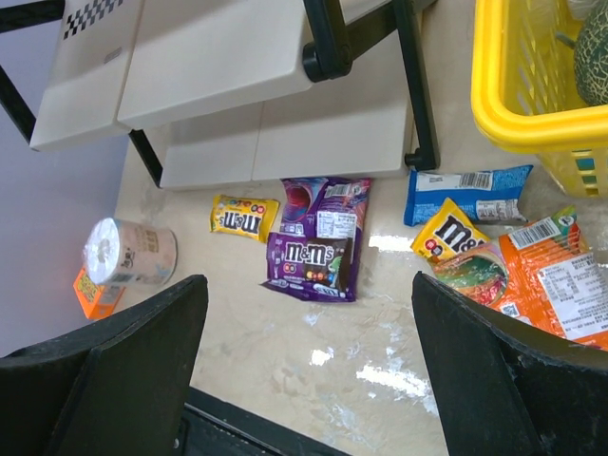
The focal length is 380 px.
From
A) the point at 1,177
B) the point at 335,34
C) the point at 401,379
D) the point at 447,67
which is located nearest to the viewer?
the point at 335,34

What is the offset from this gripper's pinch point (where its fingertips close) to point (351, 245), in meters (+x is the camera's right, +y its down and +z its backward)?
(0.047, -0.005, -0.280)

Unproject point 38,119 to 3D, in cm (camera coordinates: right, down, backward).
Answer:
(-37.9, -15.9, -51.2)

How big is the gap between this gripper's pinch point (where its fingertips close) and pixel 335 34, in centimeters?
16.9

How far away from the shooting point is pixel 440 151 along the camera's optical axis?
419 mm

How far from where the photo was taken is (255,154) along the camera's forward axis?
0.553 m

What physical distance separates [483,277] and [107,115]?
1.328 ft

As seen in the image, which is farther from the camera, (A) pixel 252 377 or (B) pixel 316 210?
(A) pixel 252 377

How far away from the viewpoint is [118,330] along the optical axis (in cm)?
8.6

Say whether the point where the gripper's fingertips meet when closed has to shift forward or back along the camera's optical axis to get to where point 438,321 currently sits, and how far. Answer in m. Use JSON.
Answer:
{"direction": "back", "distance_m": 0.033}

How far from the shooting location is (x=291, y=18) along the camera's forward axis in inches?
10.14

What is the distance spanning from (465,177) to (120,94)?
0.367 m

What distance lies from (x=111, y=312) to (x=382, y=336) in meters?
0.582

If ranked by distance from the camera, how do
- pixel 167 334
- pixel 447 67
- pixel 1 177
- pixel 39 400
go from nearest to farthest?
pixel 39 400, pixel 167 334, pixel 447 67, pixel 1 177

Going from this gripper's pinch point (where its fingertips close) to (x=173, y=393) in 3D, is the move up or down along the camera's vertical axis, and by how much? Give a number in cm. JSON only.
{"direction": "down", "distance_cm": 3.0}

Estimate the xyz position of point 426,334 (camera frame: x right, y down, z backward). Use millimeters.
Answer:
(40, 35, -129)

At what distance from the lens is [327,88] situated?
0.495 meters

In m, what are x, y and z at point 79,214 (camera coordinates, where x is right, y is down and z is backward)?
(-0.488, -0.041, -0.778)

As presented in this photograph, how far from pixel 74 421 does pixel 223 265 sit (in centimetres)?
53.0

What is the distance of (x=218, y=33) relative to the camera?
1.006 feet

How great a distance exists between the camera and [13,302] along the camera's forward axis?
696 millimetres

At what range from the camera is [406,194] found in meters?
0.435

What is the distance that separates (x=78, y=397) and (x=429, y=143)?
0.388 m

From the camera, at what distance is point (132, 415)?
8.7 cm

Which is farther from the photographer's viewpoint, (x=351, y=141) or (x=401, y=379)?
(x=351, y=141)

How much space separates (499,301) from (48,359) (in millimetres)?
328

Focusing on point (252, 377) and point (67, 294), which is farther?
point (67, 294)
